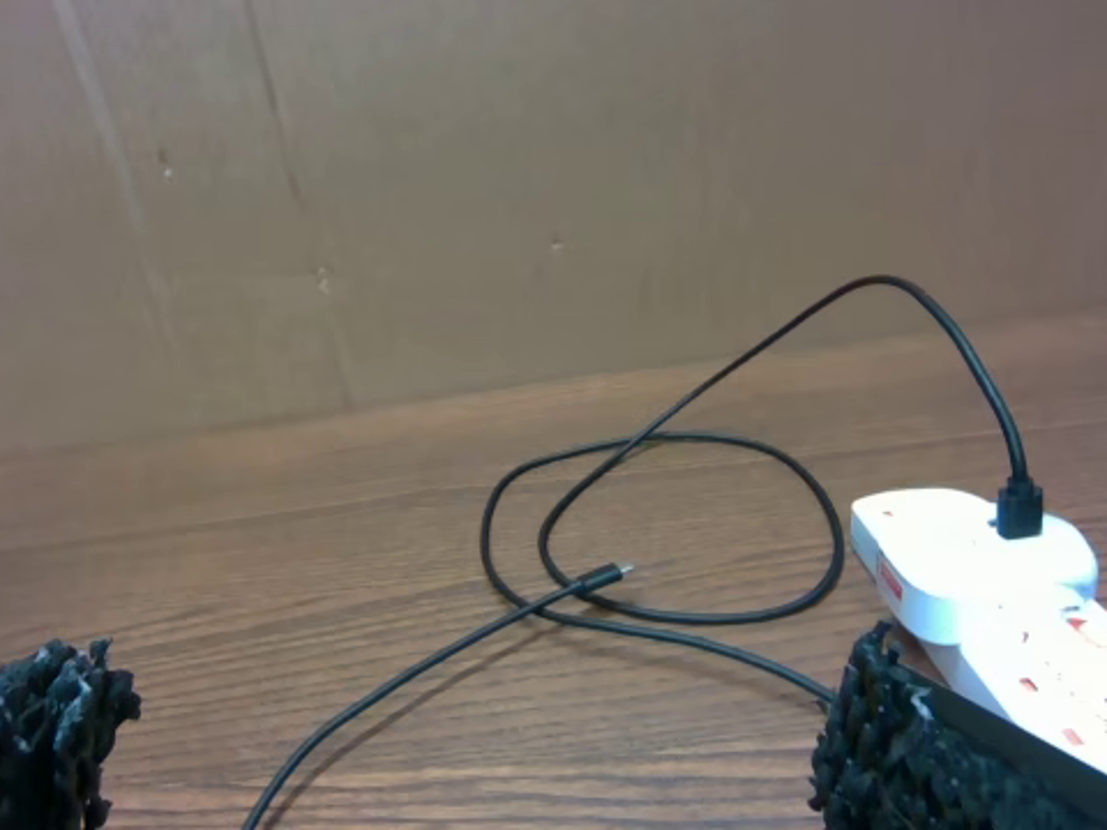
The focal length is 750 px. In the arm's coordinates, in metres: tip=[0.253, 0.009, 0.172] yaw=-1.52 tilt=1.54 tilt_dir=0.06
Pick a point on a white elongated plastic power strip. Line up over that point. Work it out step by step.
White elongated plastic power strip: pixel (1038, 655)
Going straight down, the gripper lands: below the image
Gap right in the image ~ 0.176 m
Gap up in the image ~ 0.129 m
Image right, in the arm's axes = (cos(yaw), sin(yaw)) = (cos(-1.52), sin(-1.52)) = (0.051, -0.999)
Image up, in the arm's axes = (-sin(yaw), cos(yaw)) = (0.999, 0.051)
Move = gap right * image right + gap up * image up = 0.176 * (0.051, -0.999) + 0.129 * (0.999, 0.051) = (0.138, -0.169) m
Goal = tip + move = (0.253, 0.009) + (0.138, -0.169) = (0.391, -0.160) m
Distance to move = sqrt(0.138**2 + (-0.169)**2) = 0.218 m
Lined up before moving (within 0.02 m)? 0.218 >= 0.02, so no
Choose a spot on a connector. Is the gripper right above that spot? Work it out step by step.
Connector: pixel (1022, 503)
Going straight down, the gripper lands: below the image
Gap right in the image ~ 0.182 m
Gap up in the image ~ 0.159 m
Image right, in the arm's axes = (cos(yaw), sin(yaw)) = (cos(-1.52), sin(-1.52)) = (0.051, -0.999)
Image up, in the arm's axes = (-sin(yaw), cos(yaw)) = (0.999, 0.051)
Move = gap right * image right + gap up * image up = 0.182 * (0.051, -0.999) + 0.159 * (0.999, 0.051) = (0.168, -0.174) m
Goal = tip + move = (0.253, 0.009) + (0.168, -0.174) = (0.421, -0.165) m
Distance to move = sqrt(0.168**2 + (-0.174)**2) = 0.242 m
Lined up (within 0.02 m)? 0.242 >= 0.02, so no
